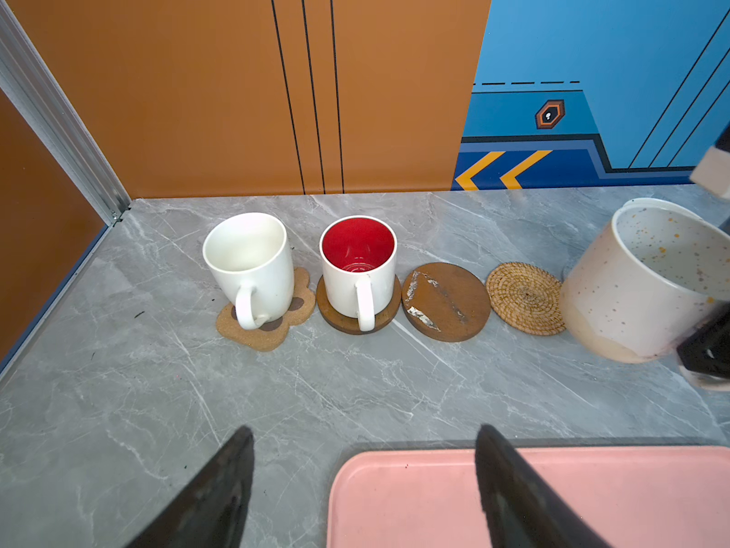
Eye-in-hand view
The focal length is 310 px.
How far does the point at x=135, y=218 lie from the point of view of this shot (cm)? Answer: 50.3 centimeters
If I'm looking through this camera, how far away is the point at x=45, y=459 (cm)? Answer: 28.9 centimeters
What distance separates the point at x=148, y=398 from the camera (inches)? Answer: 12.7 inches
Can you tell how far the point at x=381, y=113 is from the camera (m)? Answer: 0.476 meters
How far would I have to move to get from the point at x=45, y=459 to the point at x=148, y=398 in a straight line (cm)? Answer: 8.9 centimeters
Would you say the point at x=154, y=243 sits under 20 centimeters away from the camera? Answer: nope
